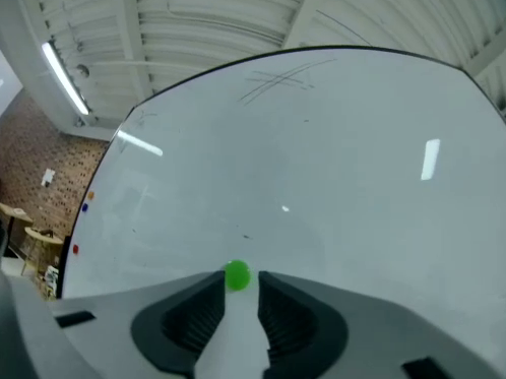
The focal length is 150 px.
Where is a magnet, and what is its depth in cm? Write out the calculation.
Location: (238, 274)
Endpoints: (237, 260), (237, 291)
Span in the image = 291 - 260 = 31 px
True span: about 3.0 cm
Depth = focal length * true span / span in the image = 150 * 3.0 / 31 = 14.5 cm
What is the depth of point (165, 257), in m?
0.183
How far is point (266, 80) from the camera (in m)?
0.266
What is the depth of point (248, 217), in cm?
16.8
